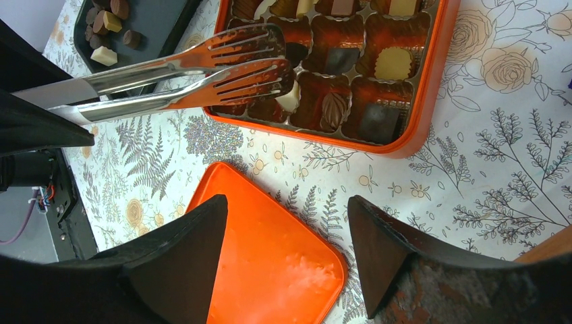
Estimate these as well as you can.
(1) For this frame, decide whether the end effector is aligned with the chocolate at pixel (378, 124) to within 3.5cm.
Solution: No
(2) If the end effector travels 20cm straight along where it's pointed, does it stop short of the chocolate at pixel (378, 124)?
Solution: No
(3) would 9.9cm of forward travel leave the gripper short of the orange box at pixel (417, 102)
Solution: No
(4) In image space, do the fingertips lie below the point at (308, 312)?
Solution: No
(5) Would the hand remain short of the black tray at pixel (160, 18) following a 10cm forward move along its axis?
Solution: Yes
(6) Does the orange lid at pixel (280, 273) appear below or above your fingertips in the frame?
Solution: Below
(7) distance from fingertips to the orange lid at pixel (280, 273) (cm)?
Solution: 15.1cm
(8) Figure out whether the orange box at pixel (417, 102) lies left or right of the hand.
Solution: Right
